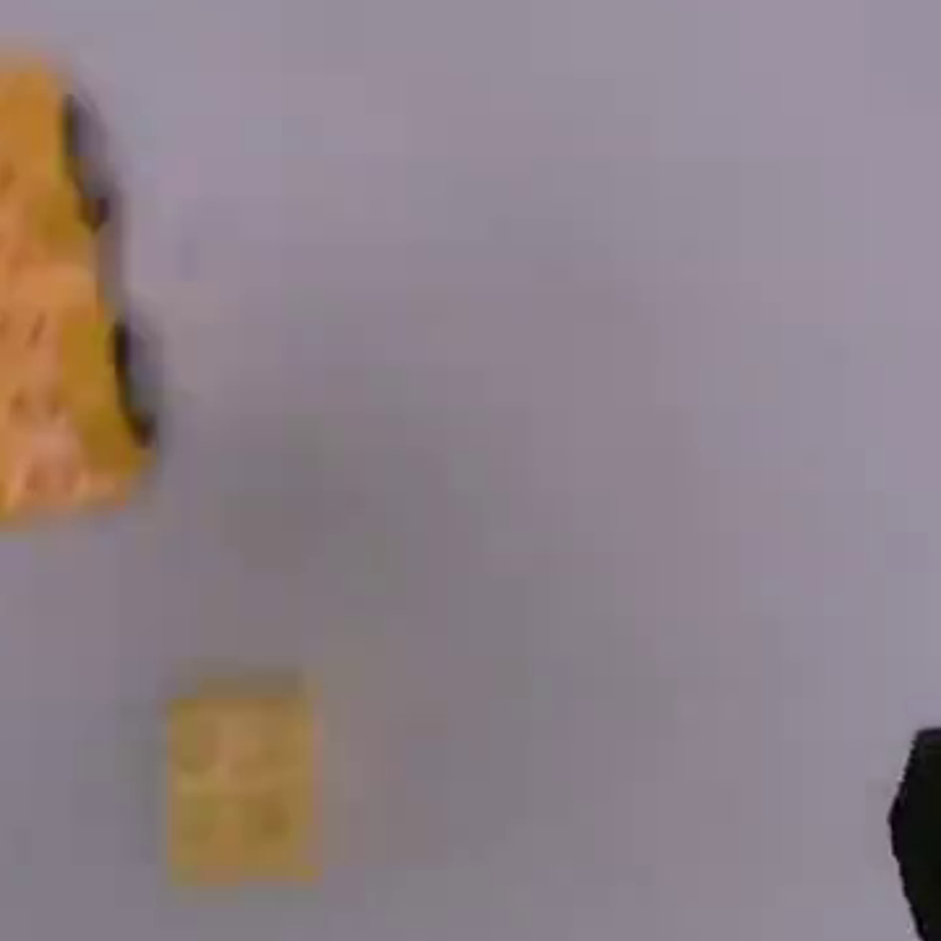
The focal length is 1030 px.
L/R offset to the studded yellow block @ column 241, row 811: 38 millimeters to the left
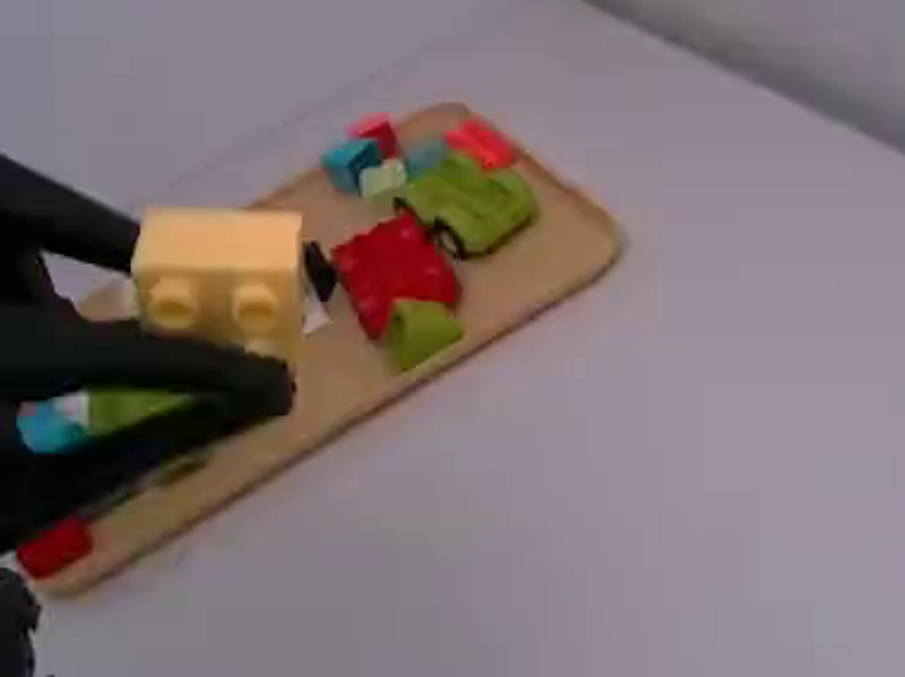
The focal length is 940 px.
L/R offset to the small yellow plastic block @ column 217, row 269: 52 millimeters to the left
